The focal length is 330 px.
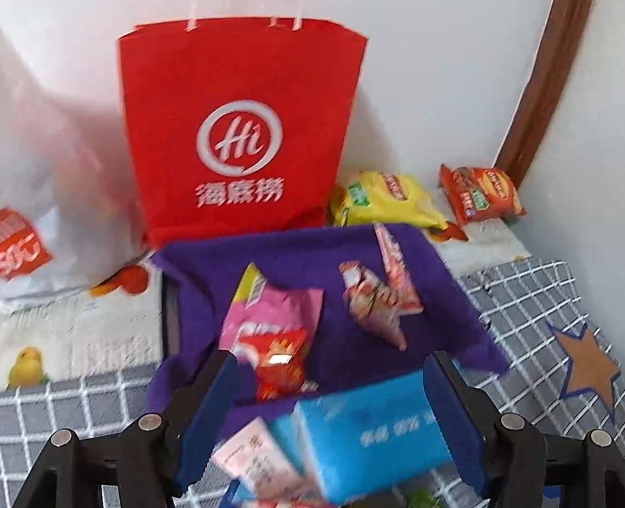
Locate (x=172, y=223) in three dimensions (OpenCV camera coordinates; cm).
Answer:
(-16.2, -3.6, 35.8)

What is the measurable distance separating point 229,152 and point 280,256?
14.2 centimetres

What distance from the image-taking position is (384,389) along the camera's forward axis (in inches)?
9.64

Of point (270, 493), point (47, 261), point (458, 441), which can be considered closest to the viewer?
point (458, 441)

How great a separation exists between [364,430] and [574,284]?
544 mm

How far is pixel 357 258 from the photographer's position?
423 mm

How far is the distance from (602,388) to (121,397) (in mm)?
598

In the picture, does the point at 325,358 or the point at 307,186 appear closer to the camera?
the point at 325,358

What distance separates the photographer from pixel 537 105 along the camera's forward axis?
51.2 centimetres

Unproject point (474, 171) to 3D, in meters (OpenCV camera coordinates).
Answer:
(0.311, -0.163, 0.569)

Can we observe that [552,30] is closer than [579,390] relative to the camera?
No

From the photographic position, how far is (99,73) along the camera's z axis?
300 mm

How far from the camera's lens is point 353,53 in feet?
0.880

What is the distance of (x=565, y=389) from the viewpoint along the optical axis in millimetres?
309

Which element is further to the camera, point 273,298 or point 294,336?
point 273,298

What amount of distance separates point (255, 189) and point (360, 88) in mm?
238

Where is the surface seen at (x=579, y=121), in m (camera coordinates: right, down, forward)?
(0.514, -0.270, 0.450)

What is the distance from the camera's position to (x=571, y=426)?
0.269m

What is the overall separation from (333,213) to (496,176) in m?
0.374

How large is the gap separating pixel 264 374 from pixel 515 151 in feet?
2.195

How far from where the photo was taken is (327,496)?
0.604 ft

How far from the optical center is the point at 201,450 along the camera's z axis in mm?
72

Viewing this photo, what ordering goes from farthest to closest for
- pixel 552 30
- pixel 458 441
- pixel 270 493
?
pixel 552 30 → pixel 270 493 → pixel 458 441
